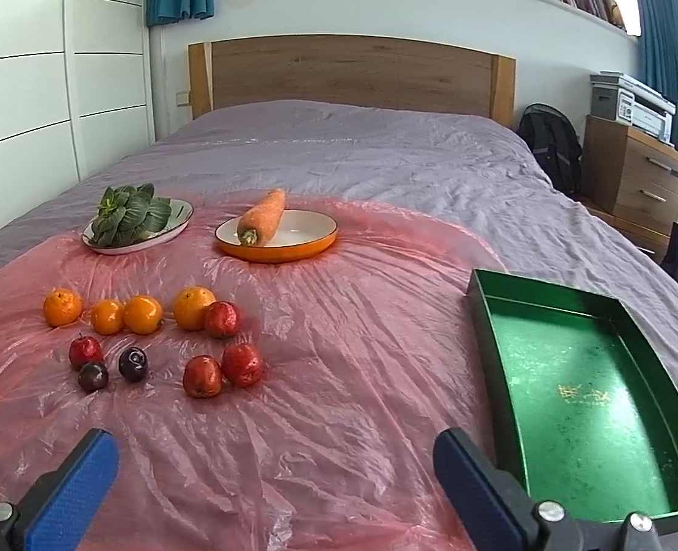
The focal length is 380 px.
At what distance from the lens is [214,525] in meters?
0.17

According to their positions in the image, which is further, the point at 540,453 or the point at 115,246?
the point at 115,246

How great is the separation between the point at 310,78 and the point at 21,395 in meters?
1.72

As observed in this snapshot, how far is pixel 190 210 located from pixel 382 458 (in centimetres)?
50.4

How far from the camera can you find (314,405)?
252 millimetres

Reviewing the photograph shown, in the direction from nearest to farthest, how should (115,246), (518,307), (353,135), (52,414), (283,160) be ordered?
(52,414)
(518,307)
(115,246)
(283,160)
(353,135)

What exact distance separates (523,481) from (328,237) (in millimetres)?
378

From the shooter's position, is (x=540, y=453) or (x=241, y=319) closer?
(x=540, y=453)

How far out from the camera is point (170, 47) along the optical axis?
1.59m

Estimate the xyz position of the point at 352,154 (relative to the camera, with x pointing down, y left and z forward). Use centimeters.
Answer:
(-34.0, -4.6, 102.9)

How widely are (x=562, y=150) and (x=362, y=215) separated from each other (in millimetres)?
1448

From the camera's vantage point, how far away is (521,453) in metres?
0.20

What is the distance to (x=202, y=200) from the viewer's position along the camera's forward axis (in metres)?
0.63

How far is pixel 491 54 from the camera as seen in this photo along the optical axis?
56.92 inches

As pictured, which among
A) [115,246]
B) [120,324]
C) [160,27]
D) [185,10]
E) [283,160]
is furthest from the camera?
[160,27]

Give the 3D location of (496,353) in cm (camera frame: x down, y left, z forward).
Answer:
(5.9, -13.1, 28.7)

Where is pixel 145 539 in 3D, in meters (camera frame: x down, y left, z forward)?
(0.146, 0.103, 0.150)

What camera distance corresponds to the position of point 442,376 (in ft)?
0.95

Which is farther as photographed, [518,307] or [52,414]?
[518,307]

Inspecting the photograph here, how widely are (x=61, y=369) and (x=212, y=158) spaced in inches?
32.89

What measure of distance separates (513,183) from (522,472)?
3.245ft

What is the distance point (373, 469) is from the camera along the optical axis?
0.21m

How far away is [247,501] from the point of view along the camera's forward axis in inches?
7.17
